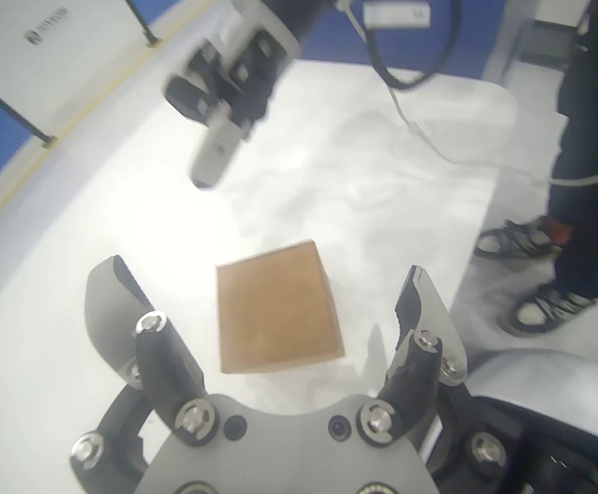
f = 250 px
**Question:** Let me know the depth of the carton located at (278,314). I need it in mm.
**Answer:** around 163 millimeters

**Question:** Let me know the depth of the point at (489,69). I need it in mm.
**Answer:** around 361 millimeters

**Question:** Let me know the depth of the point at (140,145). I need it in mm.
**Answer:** around 451 millimeters

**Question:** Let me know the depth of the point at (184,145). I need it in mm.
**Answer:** around 418 millimeters

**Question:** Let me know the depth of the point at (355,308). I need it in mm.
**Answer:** around 236 millimeters

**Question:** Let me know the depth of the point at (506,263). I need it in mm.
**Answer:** around 838 millimeters

